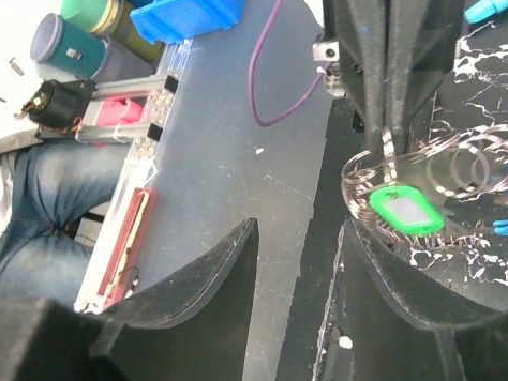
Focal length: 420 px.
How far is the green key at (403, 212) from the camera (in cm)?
16.8
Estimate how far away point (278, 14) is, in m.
0.787
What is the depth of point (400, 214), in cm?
16.7
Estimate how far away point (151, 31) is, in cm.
89.2
